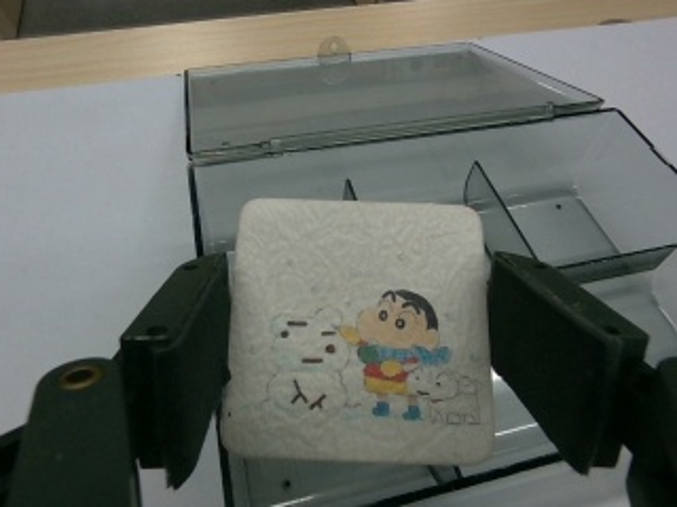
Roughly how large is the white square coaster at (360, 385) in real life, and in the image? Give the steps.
Physical size: about 5.0 cm
Edges: (356, 459), (366, 203)
Size in the image = sqrt((366 - 356)^2 + (459 - 203)^2) = 256 px
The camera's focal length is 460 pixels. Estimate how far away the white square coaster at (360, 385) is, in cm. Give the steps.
Depth = focal length * physical size / size in the image = 460 * 5.0 / 256 = 9.0 cm
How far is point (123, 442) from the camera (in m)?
0.052
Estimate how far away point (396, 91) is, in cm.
25.7
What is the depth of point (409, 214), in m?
0.096
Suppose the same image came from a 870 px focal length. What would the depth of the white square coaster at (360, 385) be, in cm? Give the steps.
Depth = focal length * physical size / size in the image = 870 * 5.0 / 256 = 17.0 cm
